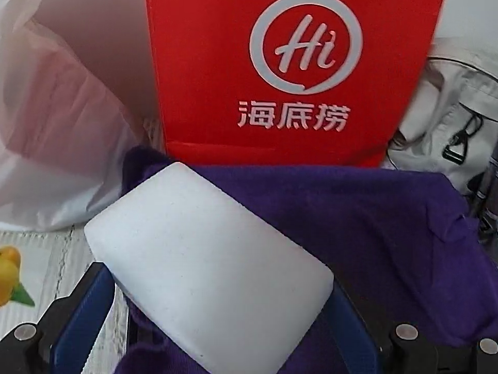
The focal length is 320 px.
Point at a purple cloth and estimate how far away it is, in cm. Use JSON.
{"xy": [399, 234], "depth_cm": 28.3}
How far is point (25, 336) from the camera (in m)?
0.064
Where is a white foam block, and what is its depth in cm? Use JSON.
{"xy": [236, 294], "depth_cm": 8.8}
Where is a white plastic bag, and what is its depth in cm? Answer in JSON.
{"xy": [18, 140], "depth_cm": 16.7}
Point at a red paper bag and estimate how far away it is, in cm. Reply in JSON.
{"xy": [293, 3], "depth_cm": 18.3}
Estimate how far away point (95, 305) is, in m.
0.087
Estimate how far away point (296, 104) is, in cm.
24.8
